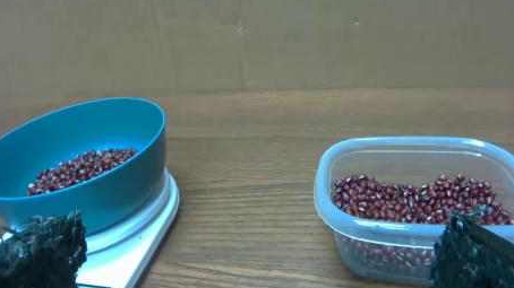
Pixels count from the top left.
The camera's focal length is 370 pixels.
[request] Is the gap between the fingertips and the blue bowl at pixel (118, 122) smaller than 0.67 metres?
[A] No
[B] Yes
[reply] [B]
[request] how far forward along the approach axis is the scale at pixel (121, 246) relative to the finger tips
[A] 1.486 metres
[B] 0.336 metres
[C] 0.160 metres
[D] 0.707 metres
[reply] [C]
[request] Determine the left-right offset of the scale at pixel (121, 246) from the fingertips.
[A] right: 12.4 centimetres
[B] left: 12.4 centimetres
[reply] [B]
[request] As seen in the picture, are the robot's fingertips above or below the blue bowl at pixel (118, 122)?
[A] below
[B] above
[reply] [A]
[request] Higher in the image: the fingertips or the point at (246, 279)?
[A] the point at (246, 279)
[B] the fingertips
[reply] [B]
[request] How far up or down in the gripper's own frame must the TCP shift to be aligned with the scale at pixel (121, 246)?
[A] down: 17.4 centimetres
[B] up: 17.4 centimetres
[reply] [A]
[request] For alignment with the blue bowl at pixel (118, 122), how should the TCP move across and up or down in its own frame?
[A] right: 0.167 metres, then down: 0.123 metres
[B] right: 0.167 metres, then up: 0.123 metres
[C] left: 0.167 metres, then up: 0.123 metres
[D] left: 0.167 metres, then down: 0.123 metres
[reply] [D]
